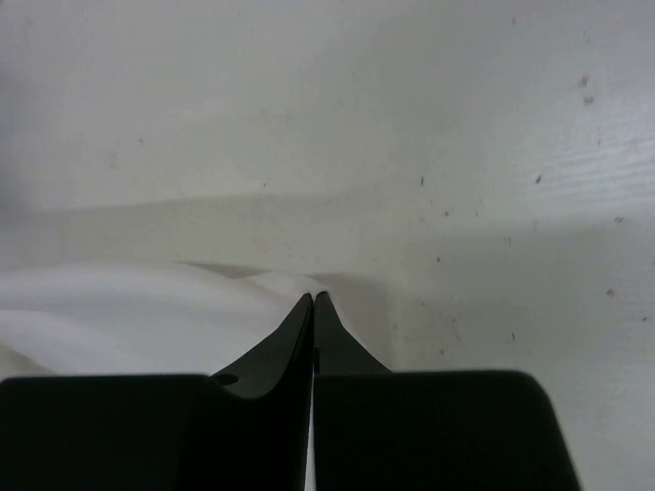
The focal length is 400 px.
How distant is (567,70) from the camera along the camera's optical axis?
0.552 feet

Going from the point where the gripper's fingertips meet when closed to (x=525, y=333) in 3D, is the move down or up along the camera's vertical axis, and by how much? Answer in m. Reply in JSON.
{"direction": "down", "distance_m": 0.020}

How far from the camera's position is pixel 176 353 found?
0.309 meters

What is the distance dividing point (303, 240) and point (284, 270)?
0.024m

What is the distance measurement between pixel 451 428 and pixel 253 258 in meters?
0.246

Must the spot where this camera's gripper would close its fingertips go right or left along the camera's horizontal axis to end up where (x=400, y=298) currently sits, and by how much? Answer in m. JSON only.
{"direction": "right", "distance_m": 0.043}

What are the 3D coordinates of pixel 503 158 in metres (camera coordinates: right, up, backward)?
(0.080, 0.042, -0.184)

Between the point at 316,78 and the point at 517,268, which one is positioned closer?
the point at 517,268

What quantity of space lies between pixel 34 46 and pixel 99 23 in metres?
0.124

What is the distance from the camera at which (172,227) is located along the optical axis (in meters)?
0.312

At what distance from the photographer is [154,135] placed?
31.7 centimetres

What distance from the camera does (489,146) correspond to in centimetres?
18.7

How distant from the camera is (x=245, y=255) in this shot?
0.273 meters

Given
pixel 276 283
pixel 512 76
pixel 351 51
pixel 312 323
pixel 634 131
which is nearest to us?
pixel 312 323

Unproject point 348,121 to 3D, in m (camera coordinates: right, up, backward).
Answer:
(0.011, 0.072, -0.225)

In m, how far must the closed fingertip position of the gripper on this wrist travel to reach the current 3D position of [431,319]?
0.084

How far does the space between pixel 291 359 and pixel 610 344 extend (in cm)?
15.0

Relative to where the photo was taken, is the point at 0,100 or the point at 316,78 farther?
the point at 0,100

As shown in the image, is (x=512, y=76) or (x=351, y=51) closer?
(x=512, y=76)

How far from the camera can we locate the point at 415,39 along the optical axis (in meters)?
0.202

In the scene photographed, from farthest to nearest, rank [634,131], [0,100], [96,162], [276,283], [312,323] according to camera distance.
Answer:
1. [0,100]
2. [96,162]
3. [276,283]
4. [634,131]
5. [312,323]

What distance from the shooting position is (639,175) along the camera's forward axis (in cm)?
15.8

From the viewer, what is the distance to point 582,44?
16.5 cm

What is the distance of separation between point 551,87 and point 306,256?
152 mm

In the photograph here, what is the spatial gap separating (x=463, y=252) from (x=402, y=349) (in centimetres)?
6.2

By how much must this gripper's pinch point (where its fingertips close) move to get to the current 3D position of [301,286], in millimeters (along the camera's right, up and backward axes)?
(-12, -4, -100)

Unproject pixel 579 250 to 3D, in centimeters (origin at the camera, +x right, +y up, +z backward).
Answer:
(10.7, 0.0, -17.0)
